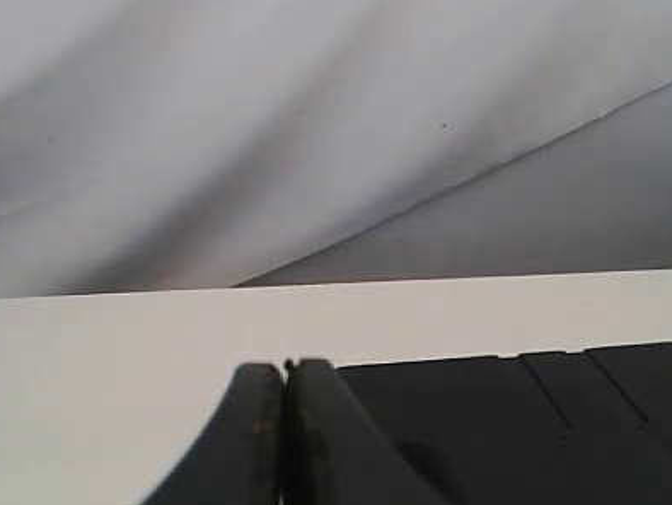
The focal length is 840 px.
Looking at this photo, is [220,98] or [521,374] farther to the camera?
[220,98]

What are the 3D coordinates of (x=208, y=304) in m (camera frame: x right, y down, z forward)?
(-0.105, 0.043, 0.687)

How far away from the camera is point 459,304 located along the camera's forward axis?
67.6 cm

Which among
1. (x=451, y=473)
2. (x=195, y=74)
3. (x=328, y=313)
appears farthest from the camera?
(x=195, y=74)

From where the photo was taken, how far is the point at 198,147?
2.915ft

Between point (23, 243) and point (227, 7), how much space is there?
33.5cm

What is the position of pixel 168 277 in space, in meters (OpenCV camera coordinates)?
(-0.193, 0.029, 0.953)

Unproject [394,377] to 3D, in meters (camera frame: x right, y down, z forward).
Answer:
(0.032, 0.069, 0.465)

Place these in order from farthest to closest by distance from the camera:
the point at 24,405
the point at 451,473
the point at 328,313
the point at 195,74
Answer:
the point at 195,74
the point at 328,313
the point at 24,405
the point at 451,473

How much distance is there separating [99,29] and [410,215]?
40.0 centimetres

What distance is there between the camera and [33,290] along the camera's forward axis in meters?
0.919

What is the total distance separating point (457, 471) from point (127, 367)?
289mm

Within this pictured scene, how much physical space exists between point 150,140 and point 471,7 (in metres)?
0.364

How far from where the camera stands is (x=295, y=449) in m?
0.106

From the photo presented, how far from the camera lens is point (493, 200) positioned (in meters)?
0.982

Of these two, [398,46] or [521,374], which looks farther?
[398,46]

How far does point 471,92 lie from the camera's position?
0.923m

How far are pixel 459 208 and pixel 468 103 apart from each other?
125mm

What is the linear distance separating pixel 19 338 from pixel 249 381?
1.910 ft

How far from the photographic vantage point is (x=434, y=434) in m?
0.417

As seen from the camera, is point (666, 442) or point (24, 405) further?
point (24, 405)

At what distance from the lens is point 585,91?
0.941 metres

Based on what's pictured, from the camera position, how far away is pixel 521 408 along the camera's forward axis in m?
0.437
